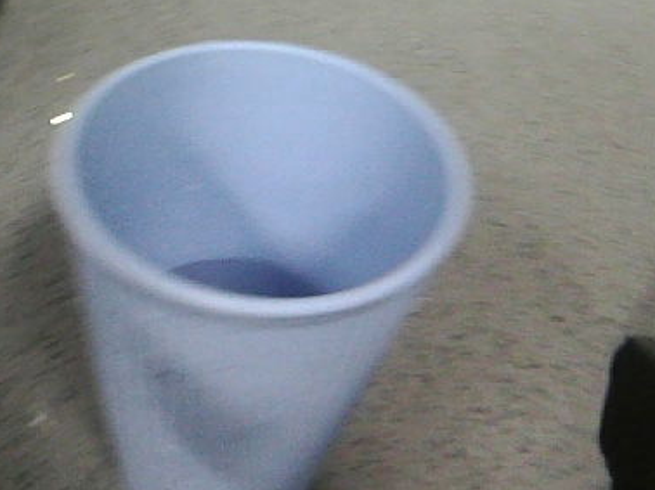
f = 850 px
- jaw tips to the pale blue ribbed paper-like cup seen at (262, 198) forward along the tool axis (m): 0.108
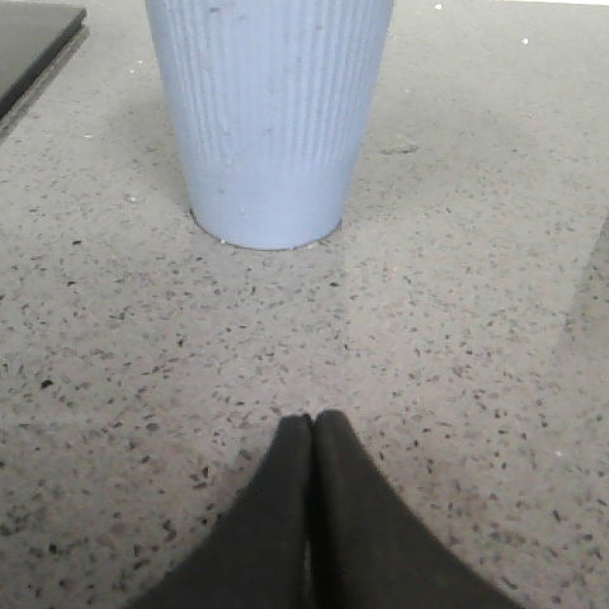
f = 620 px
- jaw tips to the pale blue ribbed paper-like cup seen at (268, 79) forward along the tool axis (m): 0.081
